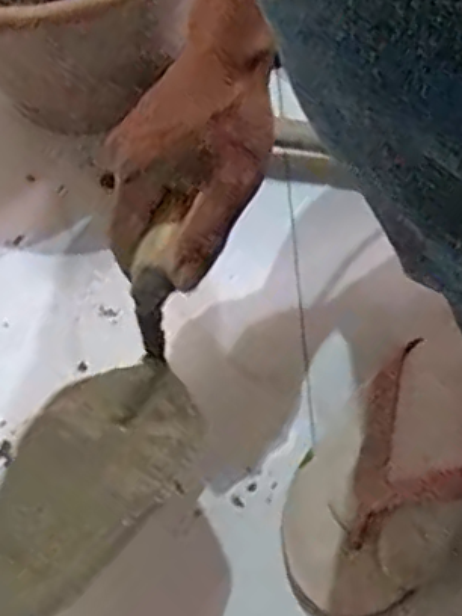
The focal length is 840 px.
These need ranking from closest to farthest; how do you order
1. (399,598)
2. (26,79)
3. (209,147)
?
(209,147)
(399,598)
(26,79)

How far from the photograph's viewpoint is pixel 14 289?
1.954ft

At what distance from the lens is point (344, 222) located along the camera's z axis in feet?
1.95

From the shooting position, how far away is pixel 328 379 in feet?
1.77

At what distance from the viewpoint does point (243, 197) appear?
1.358ft

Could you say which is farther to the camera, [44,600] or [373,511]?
[373,511]

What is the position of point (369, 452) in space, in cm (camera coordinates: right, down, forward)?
(7.9, 8.2, 48.1)

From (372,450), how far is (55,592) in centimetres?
19.6

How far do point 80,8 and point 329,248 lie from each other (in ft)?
0.75

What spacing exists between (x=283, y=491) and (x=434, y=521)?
3.56 inches

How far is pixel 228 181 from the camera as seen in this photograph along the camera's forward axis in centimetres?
41.0

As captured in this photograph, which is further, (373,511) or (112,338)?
(112,338)

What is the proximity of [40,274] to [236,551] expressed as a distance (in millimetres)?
239

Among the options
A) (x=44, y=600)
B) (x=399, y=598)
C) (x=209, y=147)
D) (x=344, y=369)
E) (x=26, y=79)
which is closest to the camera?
(x=44, y=600)

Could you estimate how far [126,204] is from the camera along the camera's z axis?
418 millimetres

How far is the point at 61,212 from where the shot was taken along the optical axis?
627mm

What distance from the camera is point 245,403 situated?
539 millimetres

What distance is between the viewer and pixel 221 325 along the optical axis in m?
0.57

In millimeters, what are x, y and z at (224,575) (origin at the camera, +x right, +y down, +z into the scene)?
(-4, 152, 486)

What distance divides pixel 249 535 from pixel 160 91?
10.09 inches

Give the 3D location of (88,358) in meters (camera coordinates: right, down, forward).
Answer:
(-0.095, 0.033, 0.567)

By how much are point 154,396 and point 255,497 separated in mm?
115

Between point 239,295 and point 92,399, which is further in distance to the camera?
point 239,295
